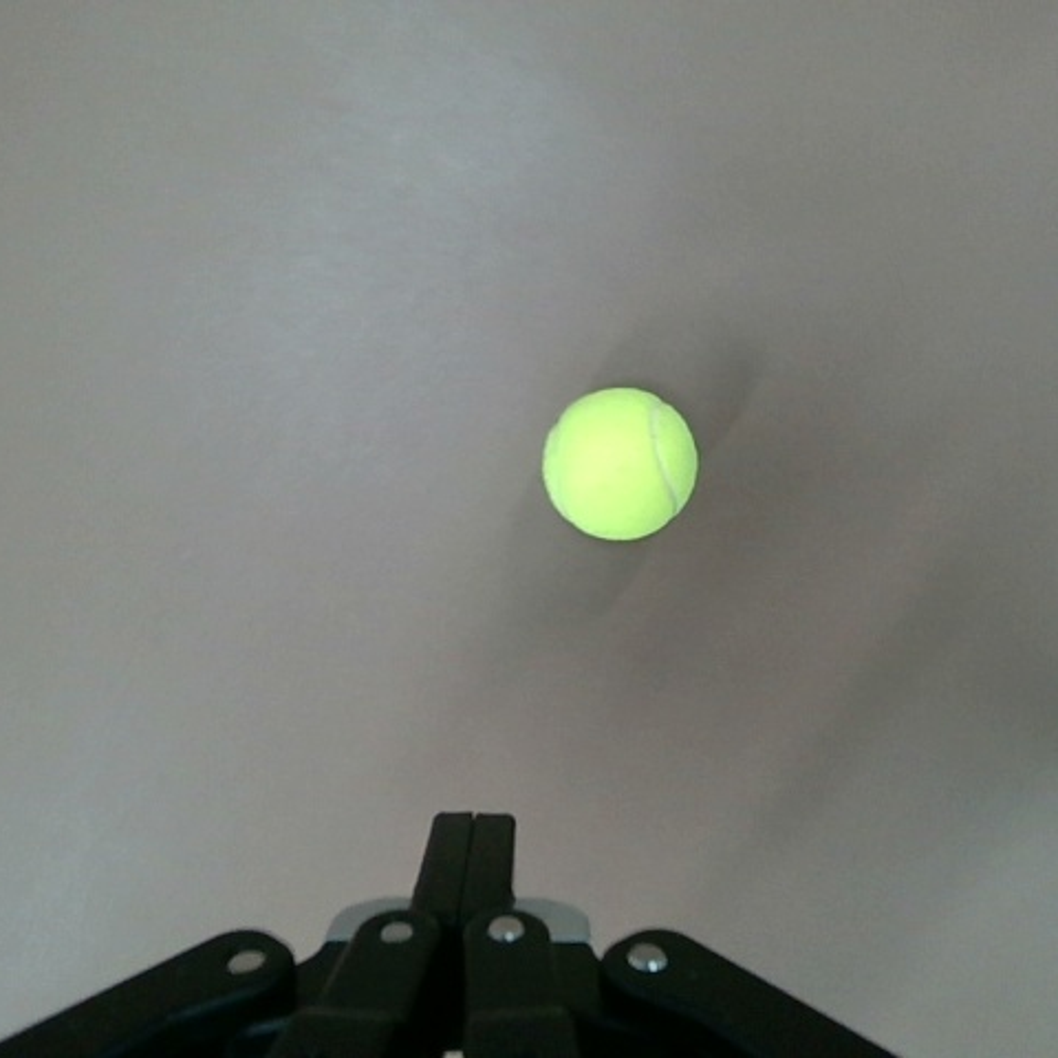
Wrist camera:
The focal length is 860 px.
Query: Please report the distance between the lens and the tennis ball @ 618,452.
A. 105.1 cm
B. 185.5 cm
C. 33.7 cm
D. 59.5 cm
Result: C
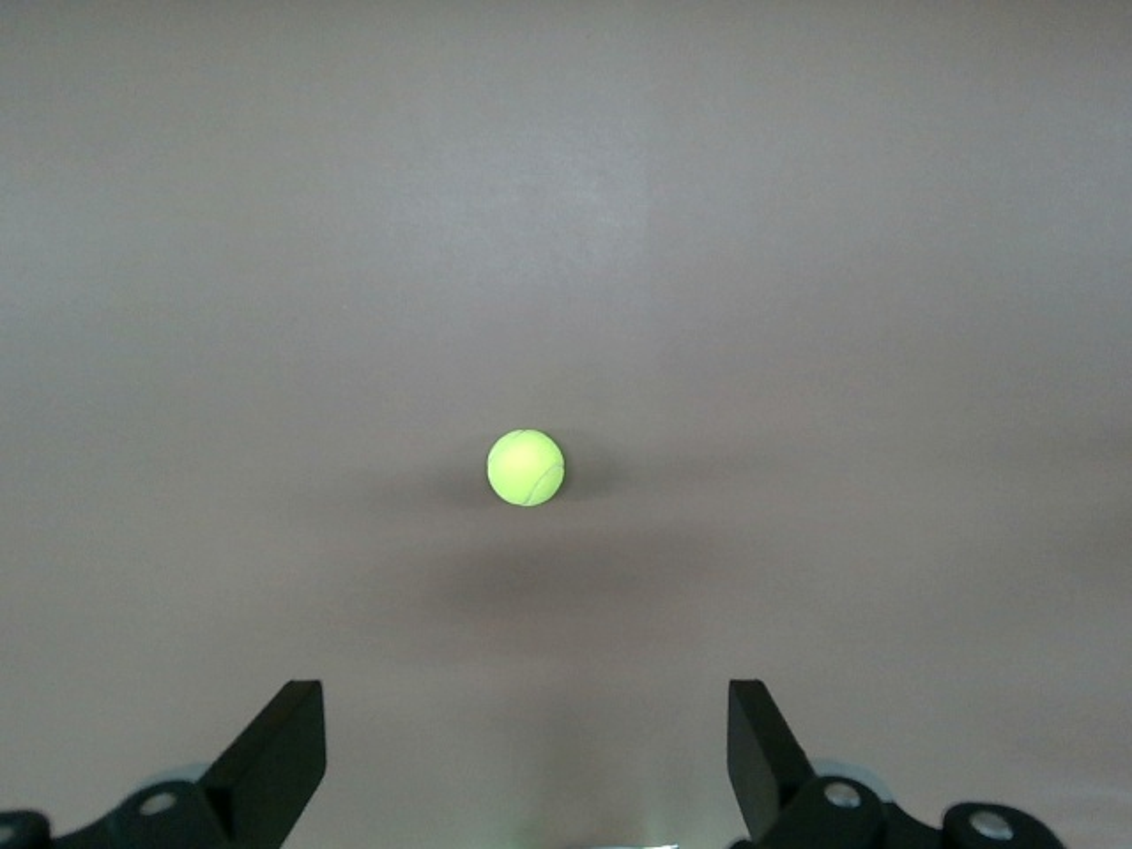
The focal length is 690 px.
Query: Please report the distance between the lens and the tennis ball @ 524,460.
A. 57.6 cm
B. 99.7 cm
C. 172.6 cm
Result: A
